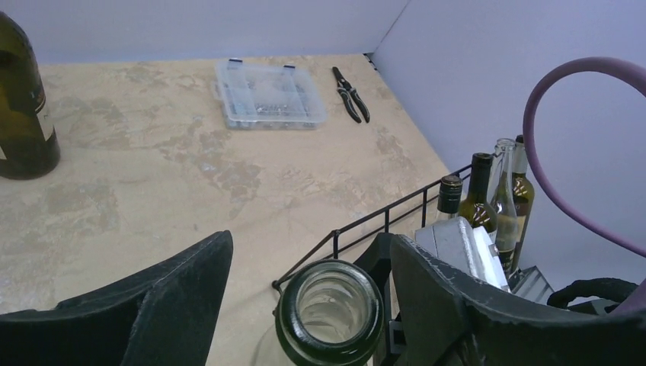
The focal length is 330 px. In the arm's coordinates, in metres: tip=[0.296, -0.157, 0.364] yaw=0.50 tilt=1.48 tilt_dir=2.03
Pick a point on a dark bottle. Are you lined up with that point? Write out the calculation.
Dark bottle: pixel (30, 152)
Where the gripper would land, going straight down: (196, 355)
Offset right in the image ≈ -0.238 m
Offset up in the image ≈ 0.186 m
Image right, in the arm's axes = (cos(yaw), sin(yaw)) = (cos(0.50), sin(0.50)) = (0.878, 0.479)
Image up, in the arm's axes = (-sin(yaw), cos(yaw)) = (-0.479, 0.878)
Move = offset right × image right + offset up × image up = -0.238 × (0.878, 0.479) + 0.186 × (-0.479, 0.878) = (-0.298, 0.049) m
Goal = tip + move = (0.296, -0.157) + (-0.298, 0.049) = (-0.002, -0.108) m
Length of the move = √((-0.298)² + 0.049²) = 0.302 m
Lined up (within 0.02 m)? 0.302 ≥ 0.02, so no
